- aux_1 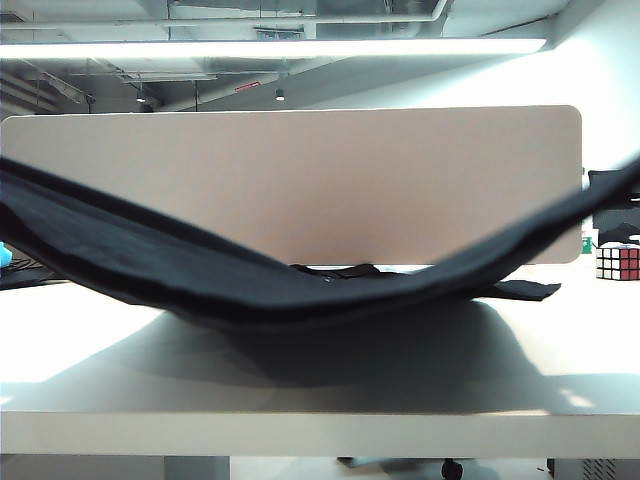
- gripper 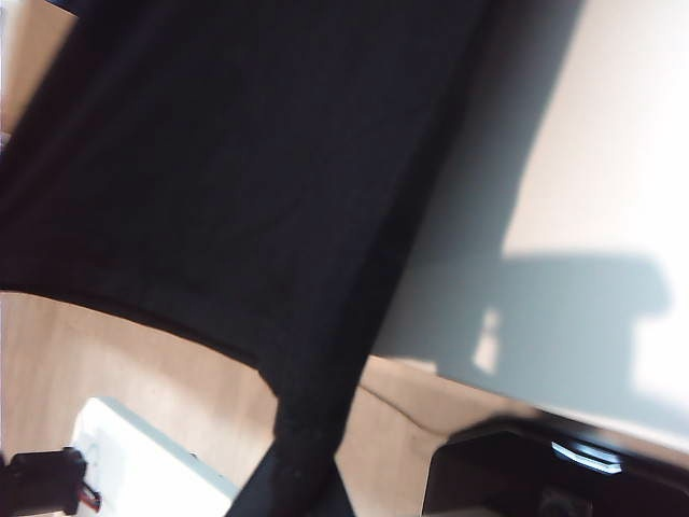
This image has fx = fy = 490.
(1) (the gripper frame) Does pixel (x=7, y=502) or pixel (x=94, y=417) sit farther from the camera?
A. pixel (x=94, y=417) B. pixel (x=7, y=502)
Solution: A.
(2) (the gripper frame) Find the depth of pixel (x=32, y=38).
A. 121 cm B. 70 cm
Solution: B.
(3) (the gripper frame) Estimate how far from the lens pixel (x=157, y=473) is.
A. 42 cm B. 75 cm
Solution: A.
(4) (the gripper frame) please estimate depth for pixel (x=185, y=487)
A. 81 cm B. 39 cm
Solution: B.
